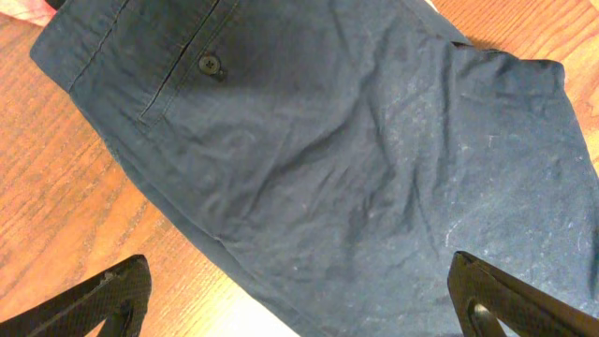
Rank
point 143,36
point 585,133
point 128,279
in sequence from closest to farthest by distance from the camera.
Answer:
point 128,279
point 143,36
point 585,133

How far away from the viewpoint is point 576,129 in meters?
0.259

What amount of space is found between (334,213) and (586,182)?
221mm

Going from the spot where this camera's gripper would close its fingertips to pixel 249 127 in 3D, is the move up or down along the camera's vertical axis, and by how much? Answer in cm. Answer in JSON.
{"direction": "up", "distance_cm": 6.7}

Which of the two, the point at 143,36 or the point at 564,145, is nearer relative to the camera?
the point at 143,36

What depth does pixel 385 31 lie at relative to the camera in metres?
0.240

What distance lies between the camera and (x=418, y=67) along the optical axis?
0.244m

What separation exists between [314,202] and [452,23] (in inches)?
8.18

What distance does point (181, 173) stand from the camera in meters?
0.245

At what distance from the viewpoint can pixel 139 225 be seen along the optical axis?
10.08 inches

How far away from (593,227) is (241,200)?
30.5 centimetres

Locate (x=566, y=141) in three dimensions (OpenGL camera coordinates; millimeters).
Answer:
(232, 22, -258)

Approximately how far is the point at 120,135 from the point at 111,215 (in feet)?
0.226

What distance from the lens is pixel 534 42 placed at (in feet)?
0.930

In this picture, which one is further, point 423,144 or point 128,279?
point 423,144

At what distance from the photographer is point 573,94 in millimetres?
285

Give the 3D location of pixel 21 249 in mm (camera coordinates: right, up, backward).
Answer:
(-227, -68, -248)

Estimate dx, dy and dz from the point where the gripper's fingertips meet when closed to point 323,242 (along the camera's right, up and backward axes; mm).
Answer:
(22, -28, -158)

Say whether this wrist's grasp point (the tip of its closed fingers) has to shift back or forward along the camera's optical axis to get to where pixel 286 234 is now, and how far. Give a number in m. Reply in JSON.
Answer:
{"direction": "forward", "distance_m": 0.155}

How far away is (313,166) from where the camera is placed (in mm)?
249

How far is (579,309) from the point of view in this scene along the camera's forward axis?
26.4cm

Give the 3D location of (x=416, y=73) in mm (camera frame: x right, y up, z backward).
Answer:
(96, 76, -244)

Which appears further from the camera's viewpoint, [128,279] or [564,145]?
[564,145]

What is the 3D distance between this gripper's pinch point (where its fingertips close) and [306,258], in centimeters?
16.4

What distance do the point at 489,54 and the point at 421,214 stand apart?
14.4 cm

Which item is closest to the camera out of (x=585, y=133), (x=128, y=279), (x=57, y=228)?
(x=128, y=279)

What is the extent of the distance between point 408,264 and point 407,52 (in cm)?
17.5
